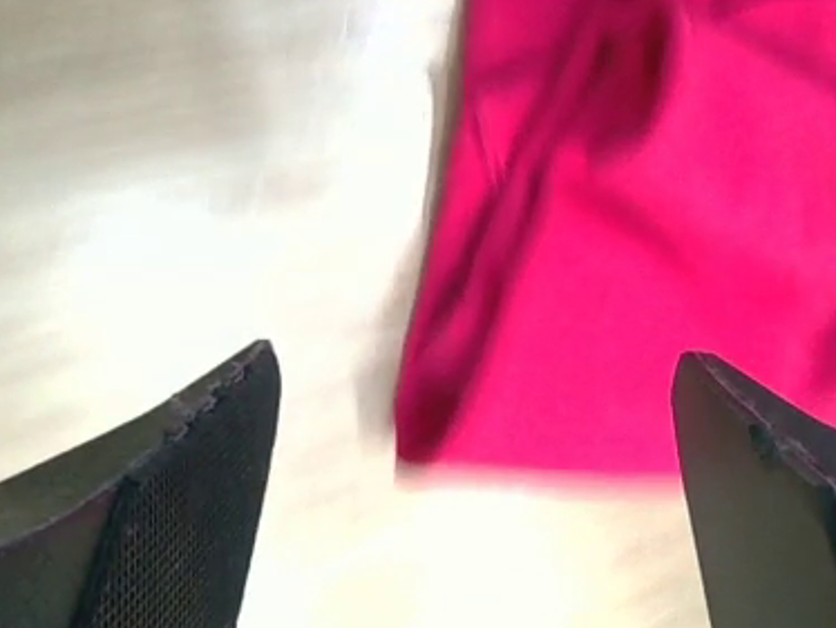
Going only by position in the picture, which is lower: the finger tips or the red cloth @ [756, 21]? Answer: the finger tips
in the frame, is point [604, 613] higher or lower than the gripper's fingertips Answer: lower
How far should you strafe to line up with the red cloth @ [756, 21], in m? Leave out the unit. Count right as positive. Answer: 0.081
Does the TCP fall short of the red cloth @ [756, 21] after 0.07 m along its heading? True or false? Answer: true
